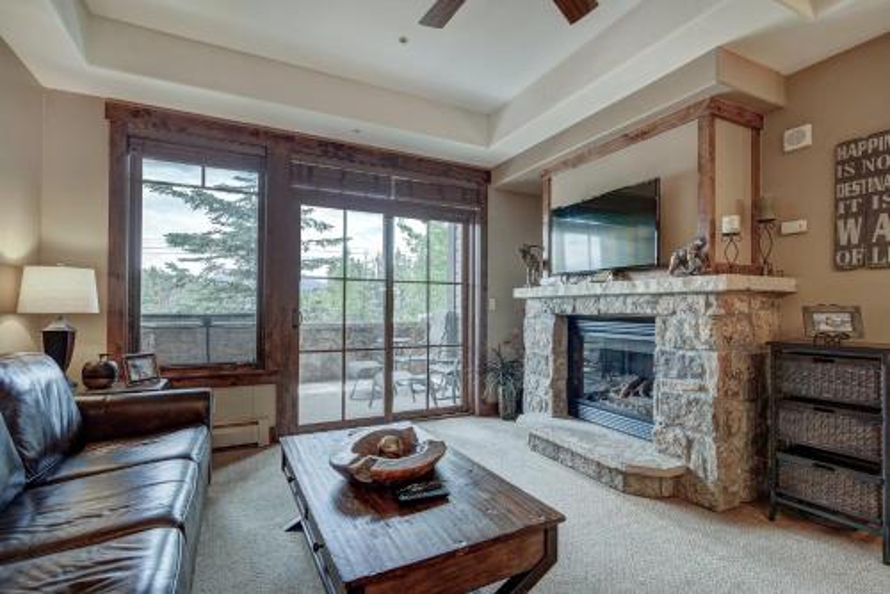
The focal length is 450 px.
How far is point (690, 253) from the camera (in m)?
2.787
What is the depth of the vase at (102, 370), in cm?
286.7
